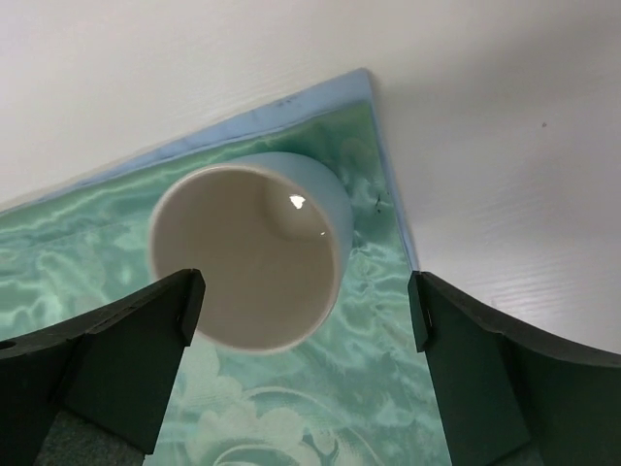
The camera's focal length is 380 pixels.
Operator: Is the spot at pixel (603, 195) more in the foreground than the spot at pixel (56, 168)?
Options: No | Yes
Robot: Yes
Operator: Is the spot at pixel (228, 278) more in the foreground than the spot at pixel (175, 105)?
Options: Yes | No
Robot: Yes
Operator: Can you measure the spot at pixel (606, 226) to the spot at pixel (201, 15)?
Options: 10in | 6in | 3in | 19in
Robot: 10in
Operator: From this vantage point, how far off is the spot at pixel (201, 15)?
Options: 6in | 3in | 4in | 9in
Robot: 9in
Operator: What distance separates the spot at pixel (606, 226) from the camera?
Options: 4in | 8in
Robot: 8in
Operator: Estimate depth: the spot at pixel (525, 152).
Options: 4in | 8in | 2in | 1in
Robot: 8in
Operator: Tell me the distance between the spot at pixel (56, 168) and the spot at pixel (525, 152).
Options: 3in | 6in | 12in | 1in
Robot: 12in
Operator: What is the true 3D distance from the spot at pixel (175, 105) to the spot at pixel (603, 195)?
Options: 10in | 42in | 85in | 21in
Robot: 10in
